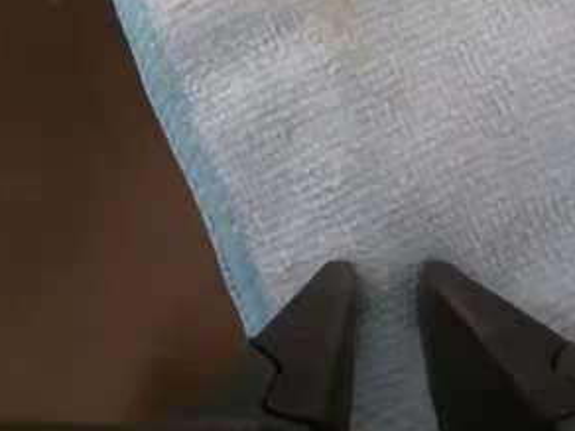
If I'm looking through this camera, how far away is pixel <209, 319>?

Approx. 11.5 cm.

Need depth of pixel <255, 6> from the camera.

Approx. 11.1 cm.

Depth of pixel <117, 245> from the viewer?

Approx. 12.0 cm.

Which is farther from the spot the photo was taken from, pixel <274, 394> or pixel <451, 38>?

Pixel <451, 38>.

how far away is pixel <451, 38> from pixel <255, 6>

Approx. 3.5 cm.

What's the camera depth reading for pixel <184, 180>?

Approx. 11.6 cm.

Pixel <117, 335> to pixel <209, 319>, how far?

Approx. 1.8 cm.

